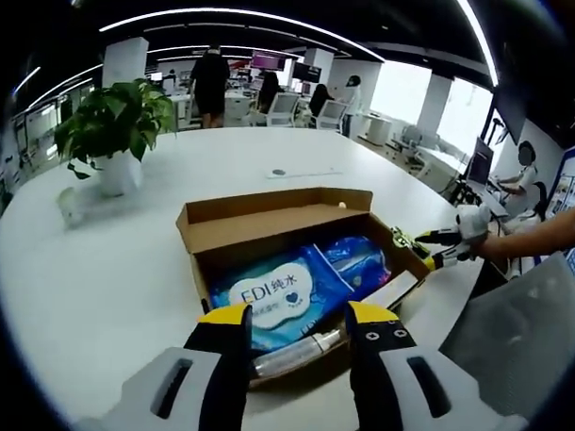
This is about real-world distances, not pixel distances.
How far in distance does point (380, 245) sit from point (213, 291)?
27.1 centimetres

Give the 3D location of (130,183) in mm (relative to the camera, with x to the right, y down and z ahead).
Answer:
(-427, -87, 411)

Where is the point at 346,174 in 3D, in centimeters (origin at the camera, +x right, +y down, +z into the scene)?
(21.0, -14.9, 68.3)

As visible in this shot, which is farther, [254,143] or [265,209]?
[254,143]

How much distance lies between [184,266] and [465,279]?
2.047ft

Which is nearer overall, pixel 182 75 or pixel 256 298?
pixel 256 298

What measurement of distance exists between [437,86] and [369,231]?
557.0cm

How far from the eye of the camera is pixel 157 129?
0.413 meters

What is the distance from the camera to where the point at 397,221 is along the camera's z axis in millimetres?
493

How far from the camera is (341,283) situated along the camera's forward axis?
0.815ft

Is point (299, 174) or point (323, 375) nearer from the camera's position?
point (323, 375)

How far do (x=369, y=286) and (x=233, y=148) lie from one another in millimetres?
672

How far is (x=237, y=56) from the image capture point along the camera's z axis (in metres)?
5.012

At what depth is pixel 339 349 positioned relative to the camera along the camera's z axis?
0.723ft

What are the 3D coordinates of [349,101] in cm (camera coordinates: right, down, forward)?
(115.8, -221.1, 327.0)

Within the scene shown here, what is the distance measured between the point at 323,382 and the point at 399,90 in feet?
20.036

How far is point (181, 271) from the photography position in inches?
11.21

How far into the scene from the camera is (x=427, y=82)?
3295 mm

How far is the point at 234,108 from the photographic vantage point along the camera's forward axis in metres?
2.730

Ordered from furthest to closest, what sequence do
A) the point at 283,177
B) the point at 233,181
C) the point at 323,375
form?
1. the point at 283,177
2. the point at 233,181
3. the point at 323,375

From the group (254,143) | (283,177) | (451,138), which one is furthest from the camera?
(451,138)

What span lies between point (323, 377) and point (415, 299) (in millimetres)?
227

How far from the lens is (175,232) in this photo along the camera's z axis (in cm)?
34.8
